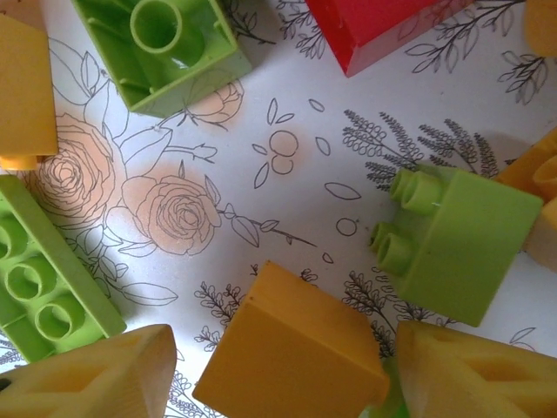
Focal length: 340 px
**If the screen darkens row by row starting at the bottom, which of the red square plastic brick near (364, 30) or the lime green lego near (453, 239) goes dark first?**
the lime green lego

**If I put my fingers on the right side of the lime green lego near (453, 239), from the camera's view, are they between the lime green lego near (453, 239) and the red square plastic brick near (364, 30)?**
no

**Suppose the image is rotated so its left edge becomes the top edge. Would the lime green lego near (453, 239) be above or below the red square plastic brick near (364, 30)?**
below

